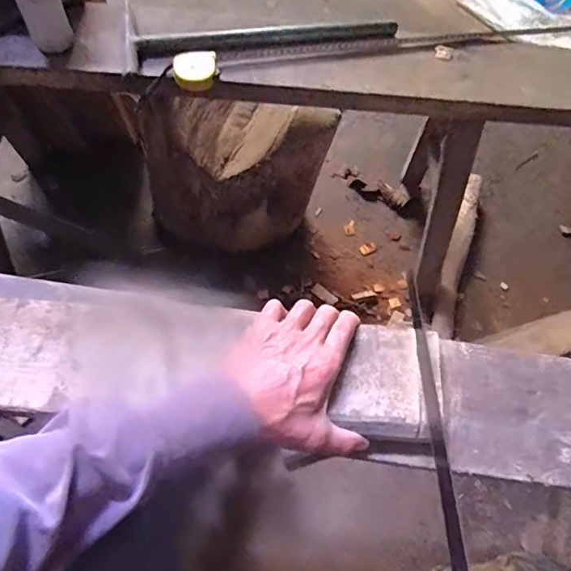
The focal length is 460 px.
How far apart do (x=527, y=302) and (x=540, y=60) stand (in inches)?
21.38

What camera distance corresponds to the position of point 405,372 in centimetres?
43.7

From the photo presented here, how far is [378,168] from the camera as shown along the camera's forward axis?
4.102 ft

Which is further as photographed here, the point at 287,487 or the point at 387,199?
the point at 387,199

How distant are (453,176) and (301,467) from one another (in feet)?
1.971

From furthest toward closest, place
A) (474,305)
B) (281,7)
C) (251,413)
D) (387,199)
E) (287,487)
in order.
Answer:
1. (281,7)
2. (387,199)
3. (474,305)
4. (287,487)
5. (251,413)

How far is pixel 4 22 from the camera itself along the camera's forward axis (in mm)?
648

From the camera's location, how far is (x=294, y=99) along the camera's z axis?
68.9 centimetres

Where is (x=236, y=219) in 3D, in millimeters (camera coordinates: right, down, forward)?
(-96, -129, 900)

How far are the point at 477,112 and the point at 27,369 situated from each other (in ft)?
2.247

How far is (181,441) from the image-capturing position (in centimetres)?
33.9

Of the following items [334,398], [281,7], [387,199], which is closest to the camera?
[334,398]

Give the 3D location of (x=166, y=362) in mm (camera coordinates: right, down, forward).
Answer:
(-107, 70, 413)

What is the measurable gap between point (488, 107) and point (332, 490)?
0.702 m

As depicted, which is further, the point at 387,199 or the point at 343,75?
the point at 387,199

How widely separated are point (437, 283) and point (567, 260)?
38.7 centimetres

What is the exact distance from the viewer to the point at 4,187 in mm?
1179

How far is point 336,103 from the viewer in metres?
0.691

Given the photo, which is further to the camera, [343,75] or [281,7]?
[281,7]

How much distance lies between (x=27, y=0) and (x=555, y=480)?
816 mm

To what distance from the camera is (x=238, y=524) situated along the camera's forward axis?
32.38 inches

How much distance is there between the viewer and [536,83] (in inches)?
27.07

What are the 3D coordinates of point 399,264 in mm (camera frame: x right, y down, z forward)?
(276, -50, 1117)
